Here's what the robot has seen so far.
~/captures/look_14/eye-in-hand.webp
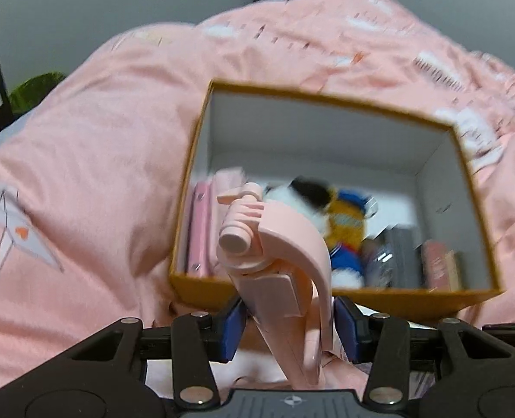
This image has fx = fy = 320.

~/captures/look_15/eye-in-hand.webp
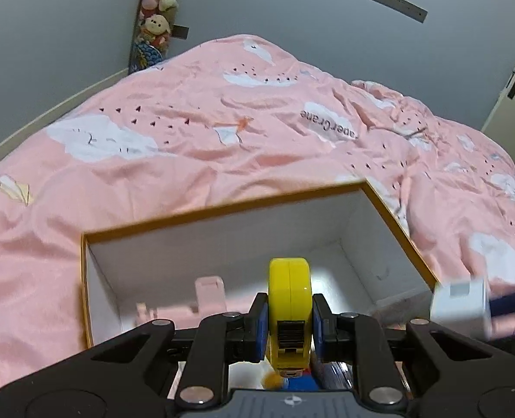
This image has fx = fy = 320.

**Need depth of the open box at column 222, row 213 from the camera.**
0.321 m

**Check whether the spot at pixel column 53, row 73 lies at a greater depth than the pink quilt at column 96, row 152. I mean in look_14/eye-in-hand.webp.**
yes

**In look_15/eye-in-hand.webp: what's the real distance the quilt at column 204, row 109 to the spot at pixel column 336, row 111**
0.349 m

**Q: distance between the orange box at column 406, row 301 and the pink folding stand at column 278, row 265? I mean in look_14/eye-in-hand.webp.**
0.197 m

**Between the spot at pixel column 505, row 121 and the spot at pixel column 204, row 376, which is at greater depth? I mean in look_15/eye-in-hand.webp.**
the spot at pixel column 505, row 121

